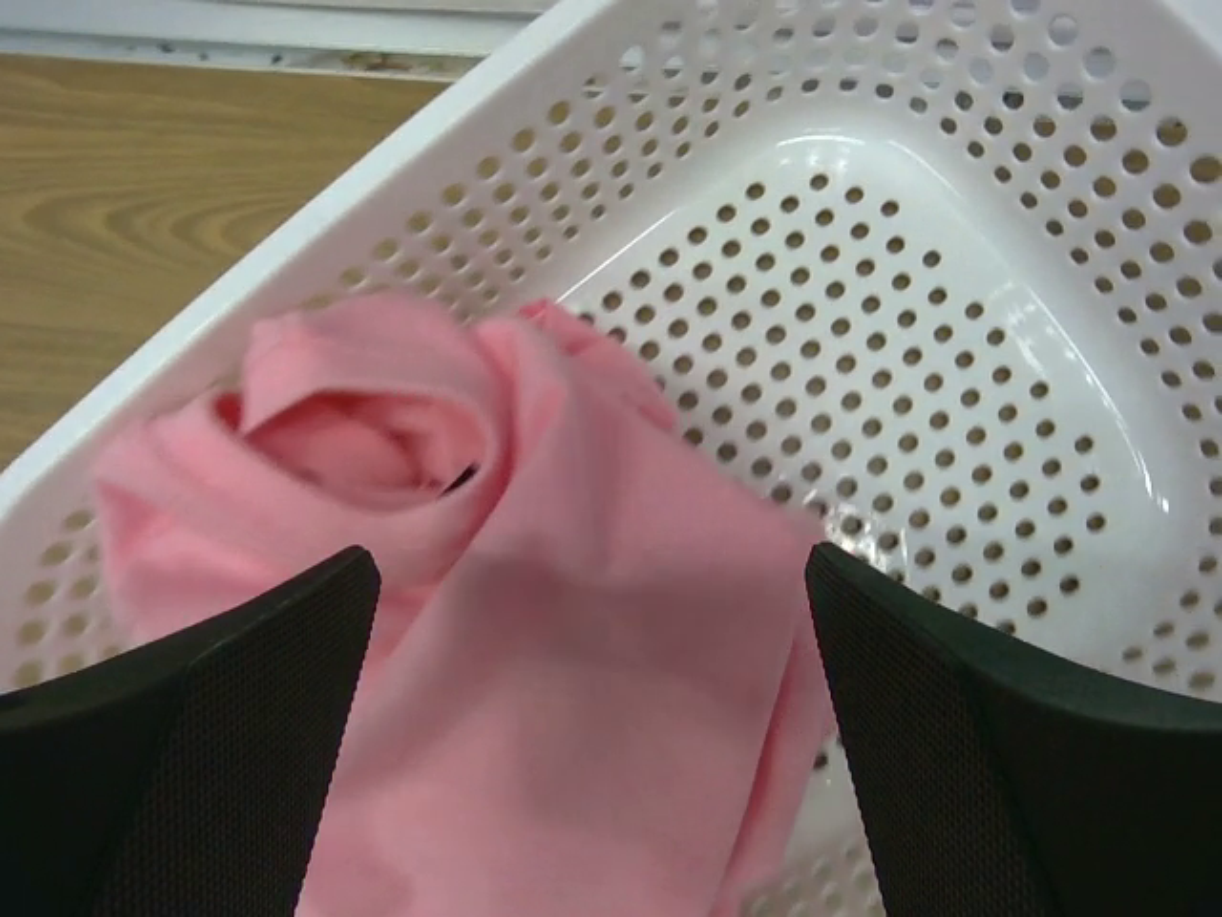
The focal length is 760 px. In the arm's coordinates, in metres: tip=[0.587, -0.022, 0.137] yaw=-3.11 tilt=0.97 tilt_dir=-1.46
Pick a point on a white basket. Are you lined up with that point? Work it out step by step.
White basket: pixel (955, 287)
Spot straight below the gripper: (643, 547)
Offset right in the picture ≈ 0.108 m
Offset up in the picture ≈ 0.086 m
Picture right, in the arm's axes = (cos(yaw), sin(yaw)) = (cos(-3.11), sin(-3.11)) = (-1.000, -0.032)
Picture up, in the arm's axes = (-sin(yaw), cos(yaw)) = (0.032, -1.000)
Move = offset right · picture right + offset up · picture up = 0.108 · (-1.000, -0.032) + 0.086 · (0.032, -1.000) = (-0.105, -0.089) m
Goal = tip + move = (0.587, -0.022) + (-0.105, -0.089) = (0.482, -0.111) m
Distance to move = √((-0.105)² + (-0.089)²) = 0.138 m
Lined up (within 0.02 m)? 0.138 ≥ 0.02, so no
